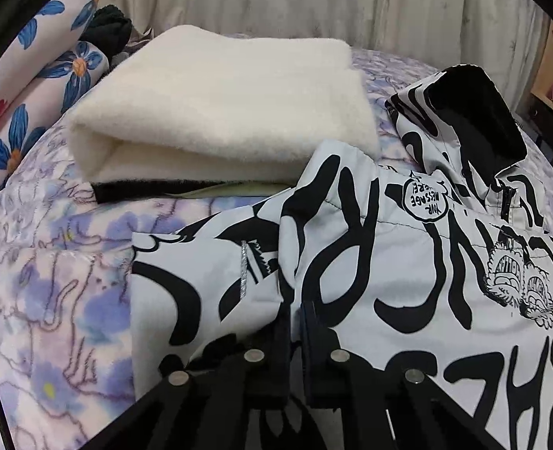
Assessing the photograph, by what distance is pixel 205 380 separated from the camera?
65 millimetres

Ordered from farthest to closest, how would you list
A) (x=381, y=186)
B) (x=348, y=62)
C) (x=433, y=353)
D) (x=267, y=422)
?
(x=348, y=62) > (x=381, y=186) > (x=433, y=353) > (x=267, y=422)

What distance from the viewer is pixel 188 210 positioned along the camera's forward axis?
194 mm

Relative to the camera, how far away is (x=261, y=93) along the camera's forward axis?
172mm

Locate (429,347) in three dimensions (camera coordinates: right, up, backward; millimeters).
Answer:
(93, -72, -111)

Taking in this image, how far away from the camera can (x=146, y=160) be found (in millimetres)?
173

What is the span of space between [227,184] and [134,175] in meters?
0.085

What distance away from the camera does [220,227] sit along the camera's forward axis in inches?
6.18

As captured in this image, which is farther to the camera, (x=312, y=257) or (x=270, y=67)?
(x=270, y=67)

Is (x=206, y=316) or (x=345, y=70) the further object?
(x=345, y=70)

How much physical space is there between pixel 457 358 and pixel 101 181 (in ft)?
1.042

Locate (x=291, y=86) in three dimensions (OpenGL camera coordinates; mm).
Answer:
(11, 114, -175)

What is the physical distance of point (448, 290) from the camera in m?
0.133

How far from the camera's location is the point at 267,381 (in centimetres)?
6.4

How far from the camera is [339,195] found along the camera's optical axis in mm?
153

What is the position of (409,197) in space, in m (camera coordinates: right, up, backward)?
(0.103, 0.023, -0.168)

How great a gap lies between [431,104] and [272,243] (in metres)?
0.288

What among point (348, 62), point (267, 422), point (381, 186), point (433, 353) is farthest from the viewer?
point (348, 62)

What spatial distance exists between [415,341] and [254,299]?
9.9 cm

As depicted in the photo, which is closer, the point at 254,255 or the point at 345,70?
the point at 254,255

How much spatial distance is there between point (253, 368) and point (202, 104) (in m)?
0.176

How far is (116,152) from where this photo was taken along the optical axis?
0.540ft

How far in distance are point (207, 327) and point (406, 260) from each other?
0.130 m
